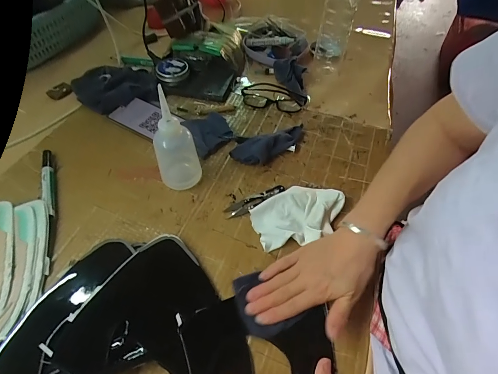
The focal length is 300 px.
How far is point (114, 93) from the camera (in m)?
0.591
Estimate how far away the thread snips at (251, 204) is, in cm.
47.2
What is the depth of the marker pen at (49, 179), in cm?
48.4
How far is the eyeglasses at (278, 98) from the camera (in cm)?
59.9
